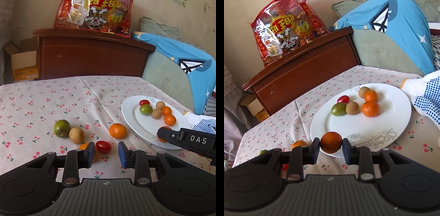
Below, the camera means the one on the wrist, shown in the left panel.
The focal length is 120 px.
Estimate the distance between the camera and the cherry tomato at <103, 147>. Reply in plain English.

In camera coordinates, the cherry tomato at <103, 147> has a depth of 18.8 cm.

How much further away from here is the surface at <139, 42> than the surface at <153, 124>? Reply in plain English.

Along the optical axis, the surface at <139, 42> is offset behind the surface at <153, 124> by 16.0 cm.

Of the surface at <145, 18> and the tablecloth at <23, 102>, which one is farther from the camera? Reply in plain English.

Of the tablecloth at <23, 102> and the surface at <145, 18>, the camera is farther from the surface at <145, 18>.

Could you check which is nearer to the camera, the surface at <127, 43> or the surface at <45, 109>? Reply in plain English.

Of the surface at <127, 43> and the surface at <45, 109>, the one in front from the camera's view is the surface at <45, 109>.

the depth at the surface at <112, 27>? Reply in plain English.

The surface at <112, 27> lies at roughly 51.1 cm from the camera.

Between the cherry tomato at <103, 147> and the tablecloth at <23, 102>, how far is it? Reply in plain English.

The tablecloth at <23, 102> and the cherry tomato at <103, 147> sit about 21.5 cm from each other.

